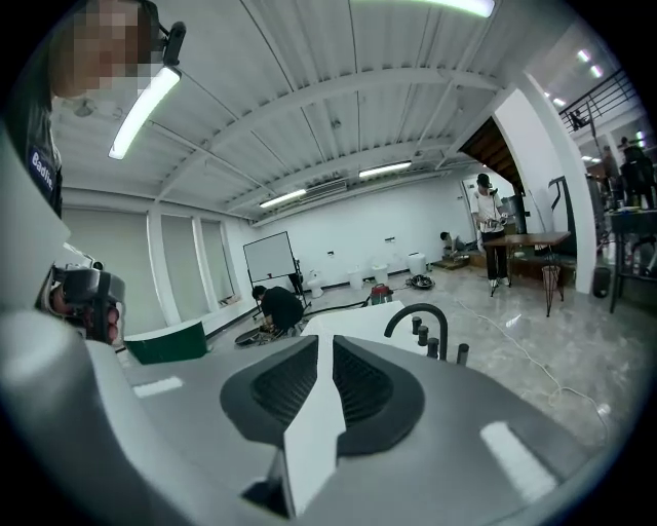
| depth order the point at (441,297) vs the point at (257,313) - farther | The point at (257,313). |
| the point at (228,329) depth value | 3.01 m. |
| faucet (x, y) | (443,333) |
